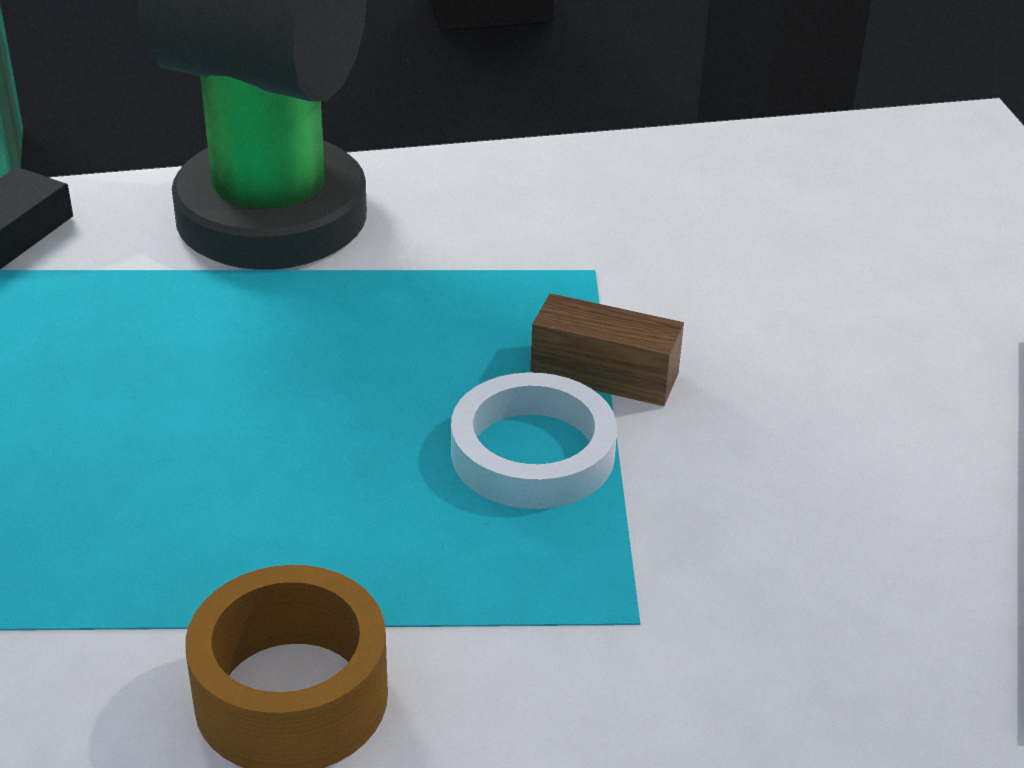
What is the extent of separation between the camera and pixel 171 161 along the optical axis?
9.050ft

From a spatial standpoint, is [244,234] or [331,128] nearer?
[244,234]

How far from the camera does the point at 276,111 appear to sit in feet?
3.737

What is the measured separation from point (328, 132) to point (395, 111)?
13.6cm

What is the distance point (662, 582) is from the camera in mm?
951

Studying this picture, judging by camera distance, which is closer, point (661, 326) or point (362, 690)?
point (362, 690)

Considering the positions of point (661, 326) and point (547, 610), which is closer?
point (547, 610)

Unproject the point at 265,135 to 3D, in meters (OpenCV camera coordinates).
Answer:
(-0.172, -0.174, 1.148)

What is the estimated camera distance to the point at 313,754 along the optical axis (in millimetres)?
831

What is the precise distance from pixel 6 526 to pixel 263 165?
1.078 feet

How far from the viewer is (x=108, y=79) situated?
2.976 m

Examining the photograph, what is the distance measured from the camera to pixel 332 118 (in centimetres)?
288.4

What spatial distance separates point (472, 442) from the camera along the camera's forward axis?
1.006 meters

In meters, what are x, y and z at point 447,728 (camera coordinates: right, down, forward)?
(-0.034, 0.181, 0.864)

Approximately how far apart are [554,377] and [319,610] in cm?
25.0

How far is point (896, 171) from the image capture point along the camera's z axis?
1317mm

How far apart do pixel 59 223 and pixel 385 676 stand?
0.529m

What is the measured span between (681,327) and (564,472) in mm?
147

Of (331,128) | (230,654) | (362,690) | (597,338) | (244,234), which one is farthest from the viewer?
(331,128)

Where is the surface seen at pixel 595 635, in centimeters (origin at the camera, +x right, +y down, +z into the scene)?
(4.7, 14.0, 91.8)

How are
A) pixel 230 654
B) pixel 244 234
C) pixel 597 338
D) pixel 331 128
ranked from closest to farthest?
pixel 230 654 → pixel 597 338 → pixel 244 234 → pixel 331 128

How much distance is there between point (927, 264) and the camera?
3.982 ft

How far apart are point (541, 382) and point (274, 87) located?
27.5 cm
